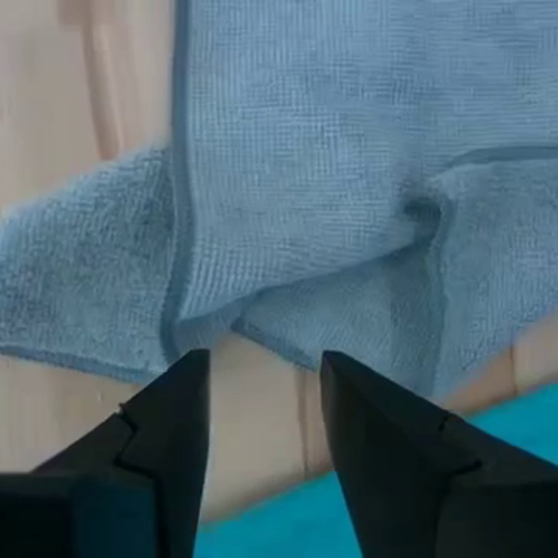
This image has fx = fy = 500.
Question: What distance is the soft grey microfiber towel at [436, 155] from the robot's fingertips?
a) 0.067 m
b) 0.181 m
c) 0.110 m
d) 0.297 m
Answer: c)

